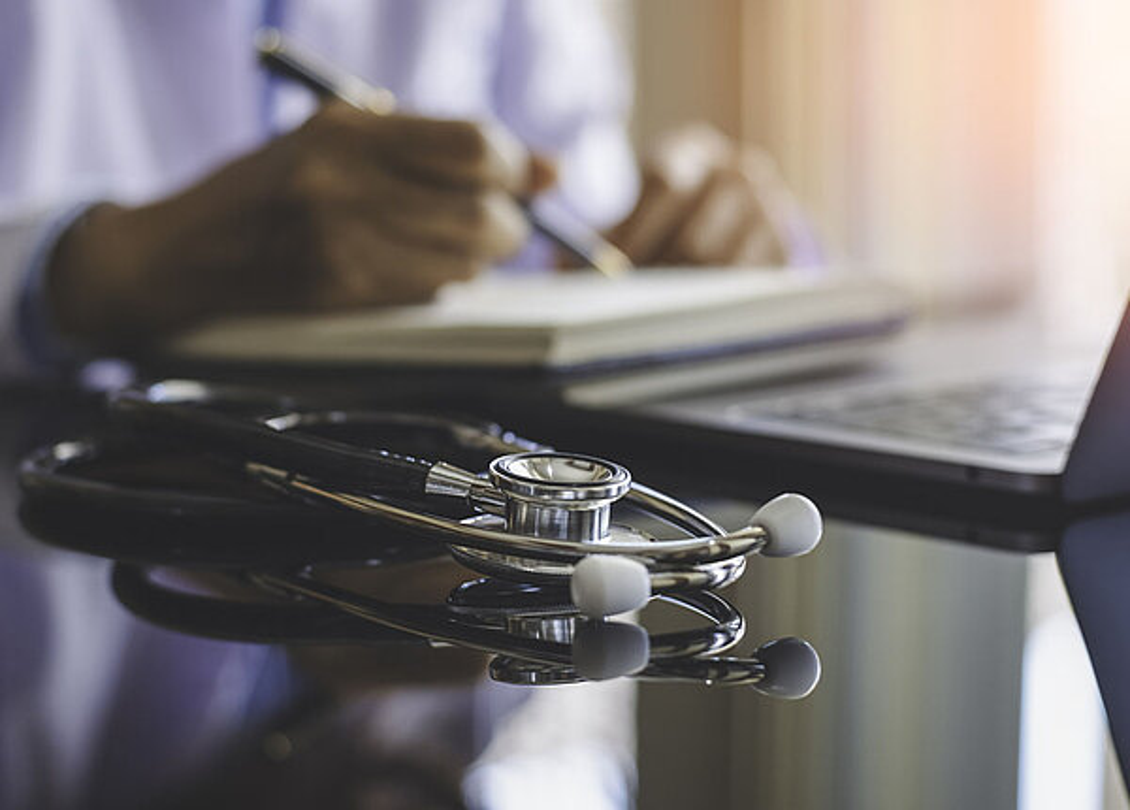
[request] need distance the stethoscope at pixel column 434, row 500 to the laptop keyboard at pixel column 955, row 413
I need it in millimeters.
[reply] Approximately 258 mm.
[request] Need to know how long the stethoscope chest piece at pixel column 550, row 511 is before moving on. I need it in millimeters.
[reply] Approximately 50 mm.
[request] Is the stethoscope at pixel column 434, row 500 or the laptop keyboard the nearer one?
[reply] The stethoscope.
